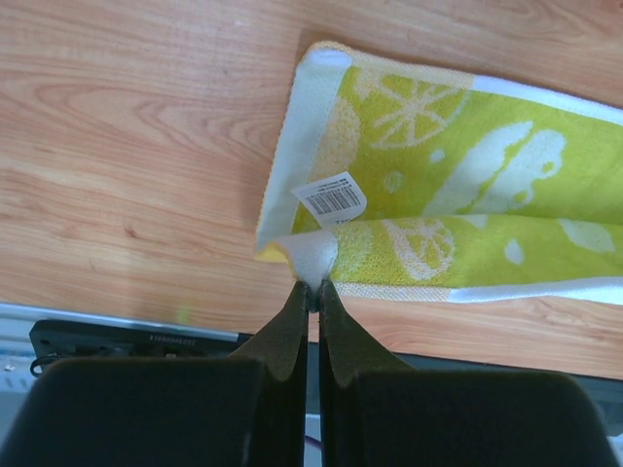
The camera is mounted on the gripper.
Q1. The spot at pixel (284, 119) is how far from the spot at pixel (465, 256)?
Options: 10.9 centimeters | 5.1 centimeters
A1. 10.9 centimeters

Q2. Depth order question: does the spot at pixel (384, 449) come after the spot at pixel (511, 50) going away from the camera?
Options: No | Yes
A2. No

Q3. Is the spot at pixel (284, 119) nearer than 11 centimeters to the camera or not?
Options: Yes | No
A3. No

